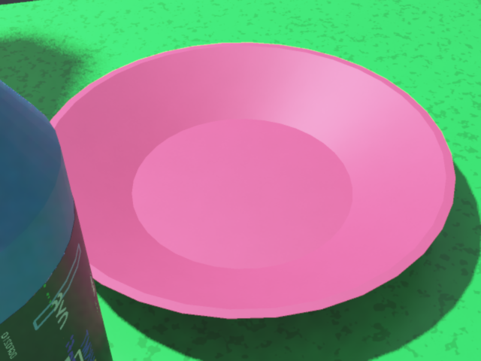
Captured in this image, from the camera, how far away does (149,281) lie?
7.24 inches

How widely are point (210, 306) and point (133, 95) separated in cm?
11.5

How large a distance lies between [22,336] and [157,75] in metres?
0.17

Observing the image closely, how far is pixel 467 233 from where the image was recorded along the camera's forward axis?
222 millimetres

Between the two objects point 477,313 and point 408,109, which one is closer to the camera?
point 477,313

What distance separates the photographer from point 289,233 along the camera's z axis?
21.6cm

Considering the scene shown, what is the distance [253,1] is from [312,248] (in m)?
0.19

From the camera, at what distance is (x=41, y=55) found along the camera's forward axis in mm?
311

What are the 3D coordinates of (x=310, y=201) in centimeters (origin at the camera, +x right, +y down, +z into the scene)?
(2.5, 0.8, 22.8)

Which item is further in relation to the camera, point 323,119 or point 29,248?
point 323,119

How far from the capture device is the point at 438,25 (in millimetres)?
333

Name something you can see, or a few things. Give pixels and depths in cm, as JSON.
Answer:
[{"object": "plate", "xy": [252, 179], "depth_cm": 23.7}]

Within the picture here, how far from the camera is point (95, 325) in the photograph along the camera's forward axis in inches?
5.22

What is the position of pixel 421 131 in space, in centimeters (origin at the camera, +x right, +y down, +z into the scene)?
(6.6, -1.8, 23.3)

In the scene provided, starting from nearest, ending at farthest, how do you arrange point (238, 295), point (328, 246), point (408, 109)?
point (238, 295), point (328, 246), point (408, 109)

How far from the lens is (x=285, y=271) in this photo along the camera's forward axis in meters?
0.20

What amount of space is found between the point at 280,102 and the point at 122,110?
0.214 feet

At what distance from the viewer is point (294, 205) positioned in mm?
226
